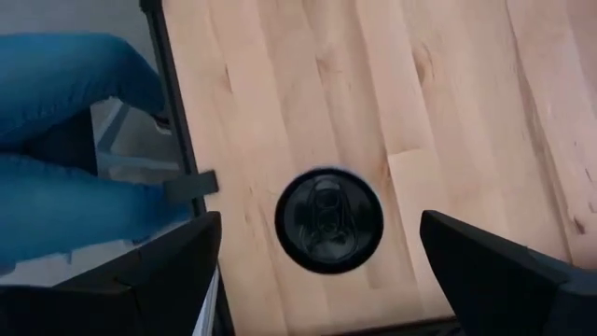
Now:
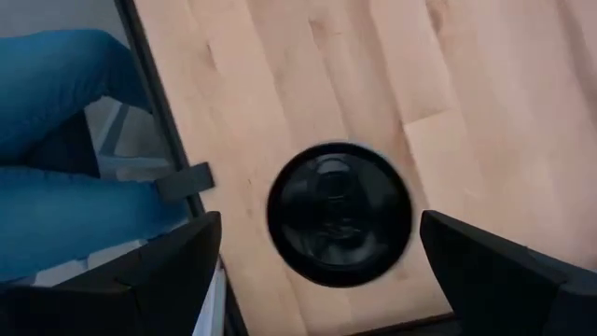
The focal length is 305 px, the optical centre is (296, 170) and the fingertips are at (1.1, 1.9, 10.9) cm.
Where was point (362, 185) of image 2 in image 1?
[349, 200]
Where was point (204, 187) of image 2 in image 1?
[209, 191]
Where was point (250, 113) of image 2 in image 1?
[257, 132]
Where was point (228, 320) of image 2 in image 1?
[217, 319]
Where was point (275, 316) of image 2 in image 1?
[260, 315]
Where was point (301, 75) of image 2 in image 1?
[305, 104]
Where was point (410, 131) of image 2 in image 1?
[393, 161]
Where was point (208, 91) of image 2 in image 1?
[223, 110]
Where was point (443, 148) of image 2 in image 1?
[418, 179]
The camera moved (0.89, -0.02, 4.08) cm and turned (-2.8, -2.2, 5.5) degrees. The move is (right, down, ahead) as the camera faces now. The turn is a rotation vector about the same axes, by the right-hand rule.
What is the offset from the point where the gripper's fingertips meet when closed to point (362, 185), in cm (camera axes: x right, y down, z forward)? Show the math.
Match in image 1: (349, 200)
Lens distortion: small
Corrected for the turn = (349, 200) rotated by (2.8, 2.2, -5.5) degrees = (363, 179)
Disparity in y = 179 - 185 = -6 px, too small to triangulate
Depth by eye: about 14.2 cm
Right of the camera = (x - centre x) * depth / focal length = (362 - 296) * 14.2 / 305 = 3.1 cm
Down from the camera = (y - centre y) * depth / focal length = (185 - 170) * 14.2 / 305 = 0.7 cm
From the fingertips = (right, down, depth) - fingertips = (3.1, 0.7, 14.2) - (1.1, 1.9, 10.9) = (2.0, -1.2, 3.3) cm
Between the fingers? no
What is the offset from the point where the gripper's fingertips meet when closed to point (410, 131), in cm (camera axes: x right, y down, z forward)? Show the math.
Match in image 1: (393, 161)
Lens distortion: small
Corrected for the turn = (393, 161) rotated by (2.8, 2.2, -5.5) degrees = (404, 136)
Disparity in x = 404 - 410 = -6 px, too small to triangulate
Depth by eye: about 25.0 cm
Right of the camera = (x - centre x) * depth / focal length = (410 - 296) * 25.0 / 305 = 9.3 cm
Down from the camera = (y - centre y) * depth / focal length = (131 - 170) * 25.0 / 305 = -3.2 cm
From the fingertips = (right, down, depth) - fingertips = (9.3, -3.2, 25.0) - (1.1, 1.9, 10.9) = (8.2, -5.1, 14.1) cm
Between the fingers? no
